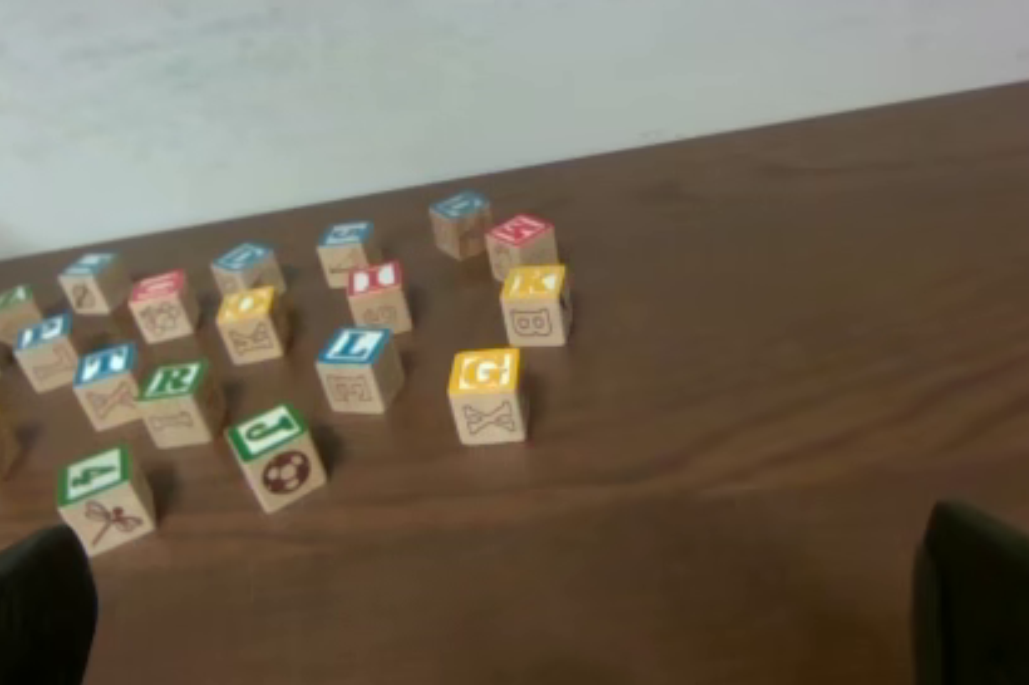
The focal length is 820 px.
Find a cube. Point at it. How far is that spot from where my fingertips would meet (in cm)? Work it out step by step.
Where the fingertips would meet: pixel (484, 594), depth ~ 9.5 cm
Cube: pixel (279, 460), depth ~ 34.3 cm
Forward = object depth - fingertip depth = 34.3 - 9.5 = 24.8 cm
Right of the fingertips ~ -8.7 cm
Down from the fingertips ~ 3.5 cm
Straight-line distance = sqrt(forward**2 + right**2 + down**2) = sqrt(24.8**2 + (-8.7)**2 + 3.5**2) = 26.5 cm
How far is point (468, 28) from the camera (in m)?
0.57
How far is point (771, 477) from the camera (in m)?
0.31
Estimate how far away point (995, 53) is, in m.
0.58
